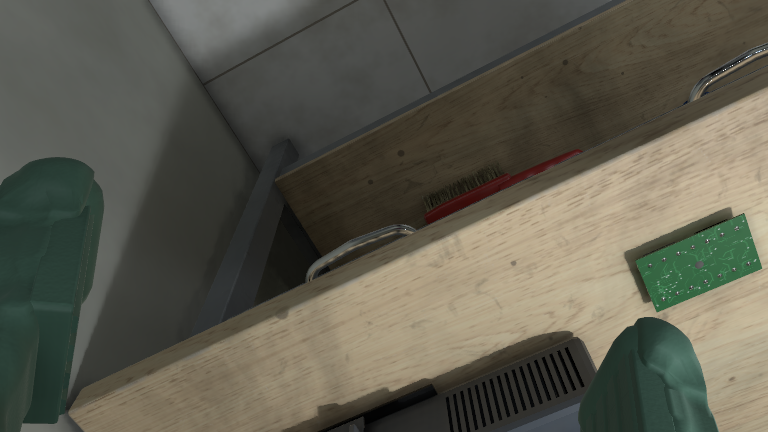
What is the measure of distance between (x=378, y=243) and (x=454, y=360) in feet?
2.088

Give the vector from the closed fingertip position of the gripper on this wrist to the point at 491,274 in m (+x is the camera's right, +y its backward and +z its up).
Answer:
(0.095, -0.431, -0.032)

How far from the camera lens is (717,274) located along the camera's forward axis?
550 mm

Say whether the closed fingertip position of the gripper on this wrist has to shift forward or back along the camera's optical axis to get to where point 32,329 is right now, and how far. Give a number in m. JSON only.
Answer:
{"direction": "back", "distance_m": 0.047}

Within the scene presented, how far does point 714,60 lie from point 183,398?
3.171ft

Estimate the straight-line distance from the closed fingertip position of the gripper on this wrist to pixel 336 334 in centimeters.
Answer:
46.4

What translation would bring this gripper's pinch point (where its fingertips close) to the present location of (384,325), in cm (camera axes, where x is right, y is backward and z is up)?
(0.5, -45.1, -7.8)

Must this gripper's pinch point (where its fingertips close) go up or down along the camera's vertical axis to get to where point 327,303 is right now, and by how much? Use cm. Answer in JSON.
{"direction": "down", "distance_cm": 5.8}

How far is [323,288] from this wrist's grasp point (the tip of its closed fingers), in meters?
0.451

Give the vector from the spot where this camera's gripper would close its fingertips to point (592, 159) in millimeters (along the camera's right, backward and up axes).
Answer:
(172, -405, 63)

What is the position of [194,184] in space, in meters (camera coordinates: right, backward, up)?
(-0.314, -1.110, 0.052)

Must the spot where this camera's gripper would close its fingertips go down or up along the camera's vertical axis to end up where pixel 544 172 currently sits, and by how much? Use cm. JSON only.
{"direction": "up", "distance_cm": 5.4}

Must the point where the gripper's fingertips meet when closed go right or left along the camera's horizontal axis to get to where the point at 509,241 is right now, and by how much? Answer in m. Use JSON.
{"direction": "right", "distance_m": 0.108}

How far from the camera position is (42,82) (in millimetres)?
836

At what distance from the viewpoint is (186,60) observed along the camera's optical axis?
4.360 feet

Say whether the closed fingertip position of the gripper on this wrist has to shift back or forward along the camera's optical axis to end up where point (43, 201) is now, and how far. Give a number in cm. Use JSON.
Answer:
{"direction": "back", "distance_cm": 2.6}

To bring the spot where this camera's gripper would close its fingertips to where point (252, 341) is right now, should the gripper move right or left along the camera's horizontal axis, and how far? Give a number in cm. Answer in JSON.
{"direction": "left", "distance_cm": 11.1}

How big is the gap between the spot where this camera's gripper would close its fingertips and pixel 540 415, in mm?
431

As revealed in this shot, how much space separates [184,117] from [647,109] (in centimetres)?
80.2

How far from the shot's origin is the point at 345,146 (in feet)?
3.776
